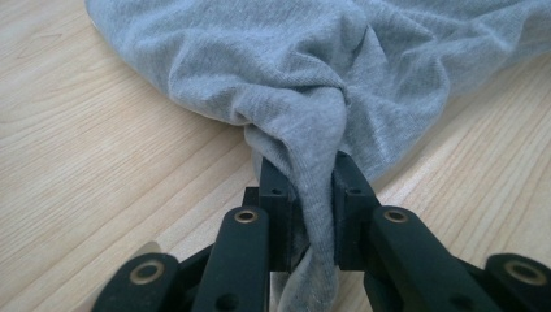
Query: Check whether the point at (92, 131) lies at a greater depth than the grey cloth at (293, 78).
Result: Yep.
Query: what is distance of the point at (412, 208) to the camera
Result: 0.112 m.
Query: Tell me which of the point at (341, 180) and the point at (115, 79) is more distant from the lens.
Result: The point at (115, 79).
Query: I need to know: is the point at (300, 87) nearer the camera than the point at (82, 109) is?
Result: Yep.
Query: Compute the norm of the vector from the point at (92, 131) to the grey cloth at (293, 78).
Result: 0.121 m.
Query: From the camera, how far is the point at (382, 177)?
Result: 0.100 m.
